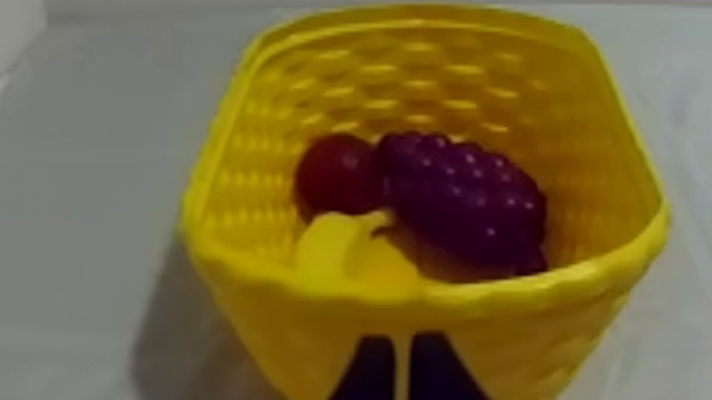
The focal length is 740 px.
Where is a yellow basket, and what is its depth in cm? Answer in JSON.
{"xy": [295, 324], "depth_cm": 25.0}
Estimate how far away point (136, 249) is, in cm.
41.2
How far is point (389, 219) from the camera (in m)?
0.40
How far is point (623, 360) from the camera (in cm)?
33.6
